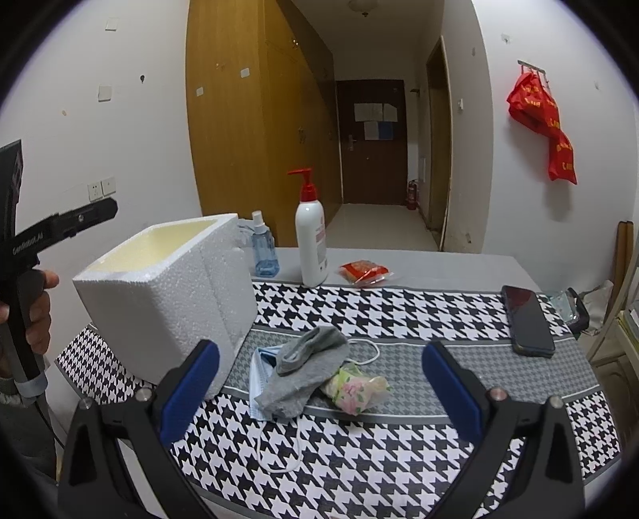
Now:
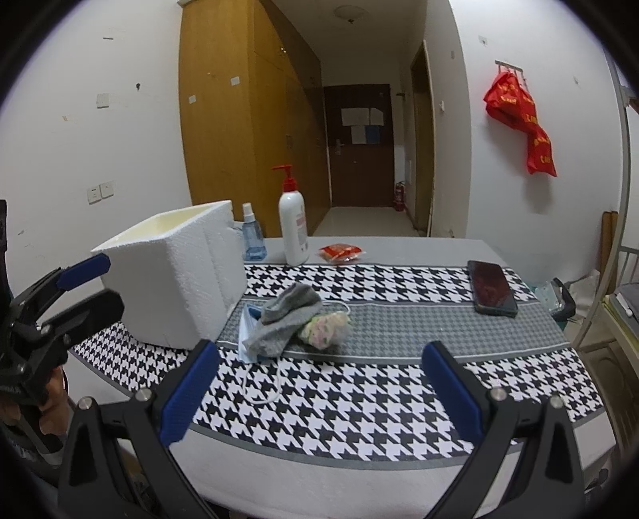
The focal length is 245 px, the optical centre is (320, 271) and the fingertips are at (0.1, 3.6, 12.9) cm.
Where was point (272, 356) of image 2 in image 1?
[292, 417]
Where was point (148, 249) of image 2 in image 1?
[131, 293]
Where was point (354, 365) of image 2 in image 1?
[386, 426]
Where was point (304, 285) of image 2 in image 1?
[327, 322]
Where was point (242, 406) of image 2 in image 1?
[257, 473]
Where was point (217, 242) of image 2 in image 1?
[219, 270]
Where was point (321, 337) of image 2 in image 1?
[353, 405]
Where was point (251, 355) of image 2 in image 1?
[266, 413]
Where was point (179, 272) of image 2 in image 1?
[172, 321]
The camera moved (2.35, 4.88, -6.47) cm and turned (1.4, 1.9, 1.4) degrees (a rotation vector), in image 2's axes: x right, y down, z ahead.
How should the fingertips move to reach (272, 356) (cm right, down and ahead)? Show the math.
Match in image 1: (292, 417)
Lens distortion: too large to triangulate
Depth ~ 26.7 cm
Right of the camera ~ -5.5 cm
Down from the camera ~ 9.8 cm
Offset = (right, down, depth) - fingertips = (-5.5, 9.8, 26.7) - (0.1, 3.6, 12.9) = (-5.6, 6.2, 13.8) cm
Would closing now pinch that exact spot? no
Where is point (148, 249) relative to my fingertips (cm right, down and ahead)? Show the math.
Match in image 1: (131, 293)
Lens distortion: too large to triangulate
Depth ~ 22.0 cm
Right of the camera ~ -18.9 cm
Down from the camera ~ -2.4 cm
Offset = (right, down, depth) - fingertips = (-18.9, -2.4, 22.0) - (0.1, 3.6, 12.9) = (-19.0, -6.0, 9.1) cm
Would closing now pinch that exact spot? no
